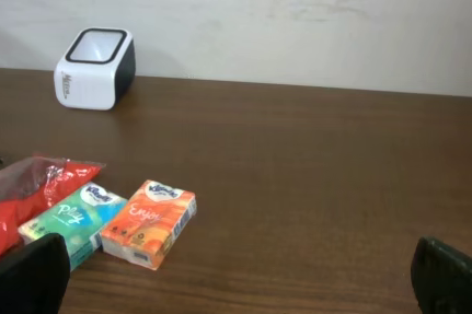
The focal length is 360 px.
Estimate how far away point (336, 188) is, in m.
0.38
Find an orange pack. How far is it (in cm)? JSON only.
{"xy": [140, 233], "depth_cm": 28.2}
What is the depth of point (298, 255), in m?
0.30
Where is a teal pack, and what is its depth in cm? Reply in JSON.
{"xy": [78, 218], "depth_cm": 29.1}
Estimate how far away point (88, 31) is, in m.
0.56
